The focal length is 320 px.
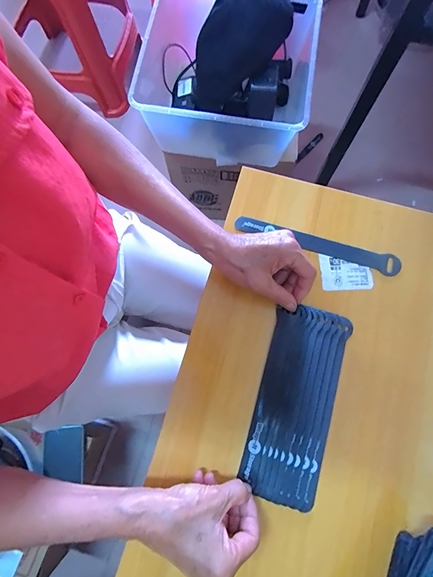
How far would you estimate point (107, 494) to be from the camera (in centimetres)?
27.4

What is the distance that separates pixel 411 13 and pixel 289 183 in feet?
2.02

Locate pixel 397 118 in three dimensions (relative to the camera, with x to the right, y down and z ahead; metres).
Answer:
(0.605, -0.568, 1.069)

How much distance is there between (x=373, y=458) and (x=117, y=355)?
32.4 centimetres

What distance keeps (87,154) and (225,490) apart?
0.35 meters

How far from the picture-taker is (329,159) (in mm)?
1094

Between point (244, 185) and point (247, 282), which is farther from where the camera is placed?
point (244, 185)

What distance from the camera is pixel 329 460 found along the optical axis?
0.33 meters

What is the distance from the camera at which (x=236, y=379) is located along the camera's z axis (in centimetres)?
35.2

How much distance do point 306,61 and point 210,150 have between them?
288mm

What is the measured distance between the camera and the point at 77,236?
27.5 centimetres

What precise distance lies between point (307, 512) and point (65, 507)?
22.4 cm

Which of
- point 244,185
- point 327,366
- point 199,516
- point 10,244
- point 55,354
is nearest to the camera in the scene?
point 10,244

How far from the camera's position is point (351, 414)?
1.103ft

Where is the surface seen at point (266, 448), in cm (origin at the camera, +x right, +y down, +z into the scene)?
(5.1, 16.4, 32.8)

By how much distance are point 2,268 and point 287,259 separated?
0.794ft

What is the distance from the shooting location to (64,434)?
0.62 m

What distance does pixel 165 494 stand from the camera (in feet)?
0.89

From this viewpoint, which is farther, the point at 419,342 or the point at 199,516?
the point at 419,342

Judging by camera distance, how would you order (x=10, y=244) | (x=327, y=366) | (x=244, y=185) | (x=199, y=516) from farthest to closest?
1. (x=244, y=185)
2. (x=327, y=366)
3. (x=199, y=516)
4. (x=10, y=244)

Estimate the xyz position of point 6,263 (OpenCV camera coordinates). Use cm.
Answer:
(-15.0, -1.8, 22.9)

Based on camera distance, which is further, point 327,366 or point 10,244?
point 327,366

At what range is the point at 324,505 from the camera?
319 mm
